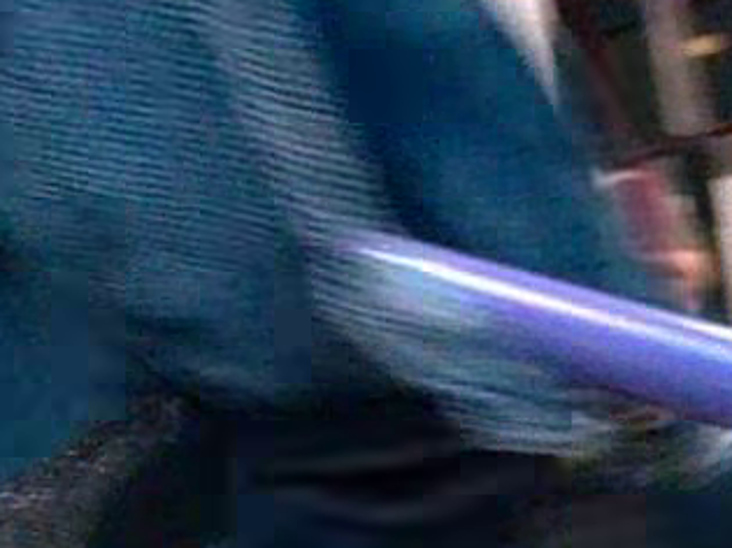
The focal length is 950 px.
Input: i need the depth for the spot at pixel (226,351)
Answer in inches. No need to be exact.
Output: 4 inches
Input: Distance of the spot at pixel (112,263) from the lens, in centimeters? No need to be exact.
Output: 9 centimeters
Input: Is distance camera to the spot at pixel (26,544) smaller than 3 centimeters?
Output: Nope
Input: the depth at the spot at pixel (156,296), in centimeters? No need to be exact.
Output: 9 centimeters
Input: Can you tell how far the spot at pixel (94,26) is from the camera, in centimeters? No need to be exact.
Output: 8 centimeters
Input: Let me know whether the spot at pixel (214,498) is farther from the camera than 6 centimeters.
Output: Yep
